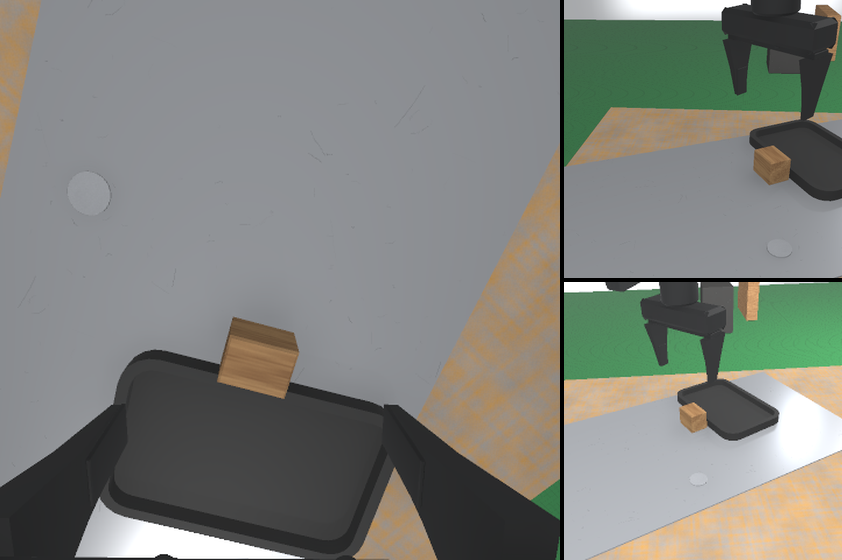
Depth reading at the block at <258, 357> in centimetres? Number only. 21.8
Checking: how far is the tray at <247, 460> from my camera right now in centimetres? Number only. 26.6
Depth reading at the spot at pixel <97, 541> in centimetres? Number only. 27.8
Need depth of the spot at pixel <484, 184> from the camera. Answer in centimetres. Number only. 23.7
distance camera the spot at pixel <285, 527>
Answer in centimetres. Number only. 28.0
